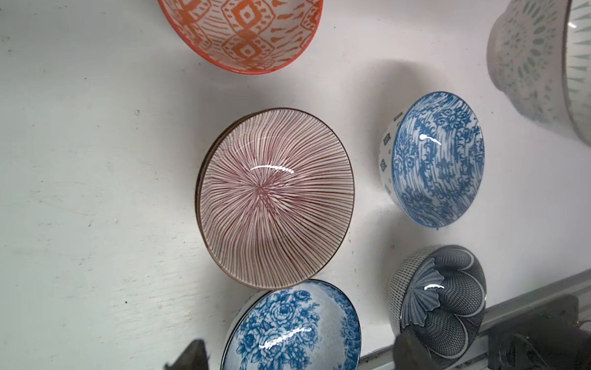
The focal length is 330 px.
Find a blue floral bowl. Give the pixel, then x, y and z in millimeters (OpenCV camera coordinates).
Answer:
(289, 361), at (-5, 147, 308)

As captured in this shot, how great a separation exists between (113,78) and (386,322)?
1.115 ft

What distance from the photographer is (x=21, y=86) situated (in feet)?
0.72

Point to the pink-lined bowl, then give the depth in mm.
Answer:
(276, 197), 271 mm

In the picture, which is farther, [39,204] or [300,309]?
[300,309]

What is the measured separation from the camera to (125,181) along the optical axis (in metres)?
0.25

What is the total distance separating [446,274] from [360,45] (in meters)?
0.25

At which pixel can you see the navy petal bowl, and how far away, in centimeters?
(437,298), 37.0 centimeters

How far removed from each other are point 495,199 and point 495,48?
26.2 centimetres

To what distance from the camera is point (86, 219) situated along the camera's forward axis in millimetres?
244

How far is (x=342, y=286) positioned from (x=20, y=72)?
306 mm

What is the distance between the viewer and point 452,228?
1.301ft

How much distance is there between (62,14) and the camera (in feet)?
0.73

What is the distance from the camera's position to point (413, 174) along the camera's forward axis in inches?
13.78

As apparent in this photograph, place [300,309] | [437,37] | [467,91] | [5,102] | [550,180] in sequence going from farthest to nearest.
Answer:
1. [550,180]
2. [467,91]
3. [437,37]
4. [300,309]
5. [5,102]

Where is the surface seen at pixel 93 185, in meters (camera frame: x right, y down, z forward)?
(-0.144, -0.001, 0.243)

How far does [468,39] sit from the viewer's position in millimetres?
378

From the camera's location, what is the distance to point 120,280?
0.26 meters

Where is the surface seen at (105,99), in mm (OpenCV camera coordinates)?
(-136, -58, 240)

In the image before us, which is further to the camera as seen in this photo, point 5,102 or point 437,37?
point 437,37
